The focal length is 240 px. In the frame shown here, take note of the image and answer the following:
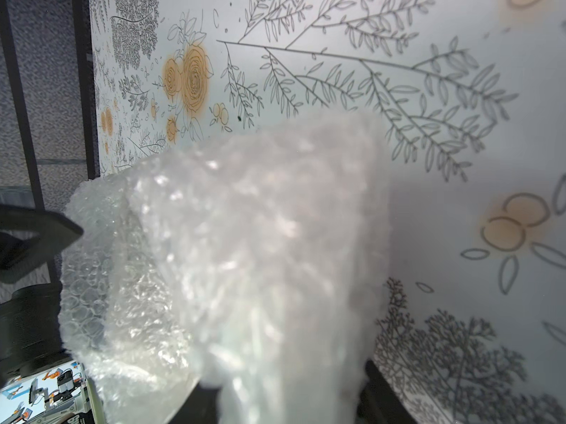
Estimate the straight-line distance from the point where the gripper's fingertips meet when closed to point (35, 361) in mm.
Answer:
312

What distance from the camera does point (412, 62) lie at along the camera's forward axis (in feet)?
0.255

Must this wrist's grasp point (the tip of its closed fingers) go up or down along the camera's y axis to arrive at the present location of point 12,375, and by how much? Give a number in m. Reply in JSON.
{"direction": "down", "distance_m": 0.099}

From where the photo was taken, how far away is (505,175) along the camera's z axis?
0.065m

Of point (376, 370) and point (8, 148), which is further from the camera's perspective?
point (8, 148)

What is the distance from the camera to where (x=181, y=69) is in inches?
7.42

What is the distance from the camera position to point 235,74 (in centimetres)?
14.2

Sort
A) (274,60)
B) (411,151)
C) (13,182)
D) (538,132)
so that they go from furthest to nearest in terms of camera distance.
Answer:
(13,182) > (274,60) > (411,151) > (538,132)

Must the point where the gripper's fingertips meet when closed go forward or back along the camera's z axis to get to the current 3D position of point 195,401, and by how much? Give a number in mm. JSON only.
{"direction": "back", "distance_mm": 31}

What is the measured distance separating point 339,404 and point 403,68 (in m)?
0.098

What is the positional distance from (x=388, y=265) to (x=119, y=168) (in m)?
0.403

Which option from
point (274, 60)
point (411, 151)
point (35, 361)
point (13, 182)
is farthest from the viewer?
point (13, 182)

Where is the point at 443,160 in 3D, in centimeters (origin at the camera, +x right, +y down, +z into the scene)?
(5.1, -1.5, 7.5)

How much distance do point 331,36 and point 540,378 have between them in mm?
126

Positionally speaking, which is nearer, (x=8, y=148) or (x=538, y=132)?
(x=538, y=132)

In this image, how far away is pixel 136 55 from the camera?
252mm

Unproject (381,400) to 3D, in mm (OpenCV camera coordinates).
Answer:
(26, 47, 62)

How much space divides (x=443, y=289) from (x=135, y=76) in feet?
1.065

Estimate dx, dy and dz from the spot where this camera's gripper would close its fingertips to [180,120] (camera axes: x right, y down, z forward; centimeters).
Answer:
(-8.8, -12.3, 10.6)

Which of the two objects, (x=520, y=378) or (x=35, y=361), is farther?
(x=35, y=361)

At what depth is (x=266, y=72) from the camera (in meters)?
0.125

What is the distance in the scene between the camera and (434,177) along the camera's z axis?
0.253 ft

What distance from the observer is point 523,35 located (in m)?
0.060

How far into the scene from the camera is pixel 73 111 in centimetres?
44.7

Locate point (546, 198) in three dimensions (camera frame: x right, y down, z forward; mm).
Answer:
(68, -3, 60)

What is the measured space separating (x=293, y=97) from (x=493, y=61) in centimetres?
7.4

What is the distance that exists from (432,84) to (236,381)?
10.1cm
